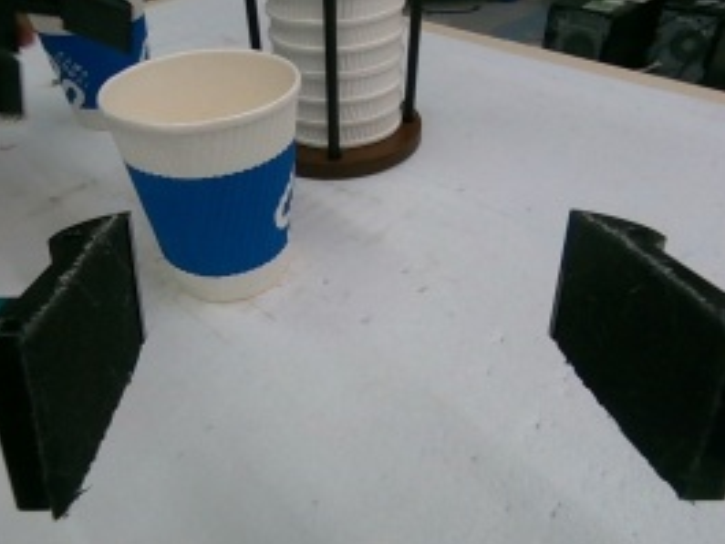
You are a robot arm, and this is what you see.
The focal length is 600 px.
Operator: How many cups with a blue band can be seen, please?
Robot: Two cups with a blue band can be seen.
Operator: What's the z-distance of point (502, 77) from the camera? Roughly is fine. Reply in plain English.
Robot: I'd estimate 18 inches.
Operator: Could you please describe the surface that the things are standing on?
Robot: They are on a flat, whitish tabletop with some small marks on it.
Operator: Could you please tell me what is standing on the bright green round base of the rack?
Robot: The base is brown, not green; stacked white items stand on it.
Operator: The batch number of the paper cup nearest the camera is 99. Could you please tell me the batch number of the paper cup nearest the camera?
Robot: The batch number of the nearest paper cup is 99.
Operator: Tell me the distance from the viewpoint to the cup at (212, 181). Roughly is fine. Reply in plain English.
Robot: 9 inches.
Operator: Check which of point (428, 12) and point (586, 121) is farther from the camera. Reply in plain English.
Robot: Farther: point (428, 12)
